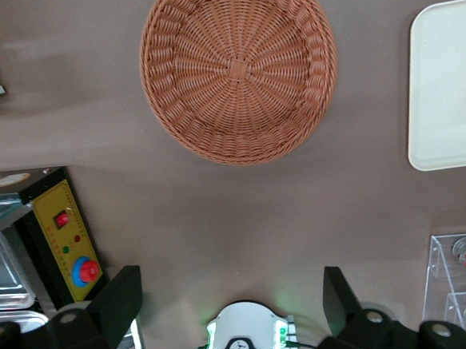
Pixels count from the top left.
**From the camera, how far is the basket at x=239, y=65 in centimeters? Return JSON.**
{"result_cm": 49.4}

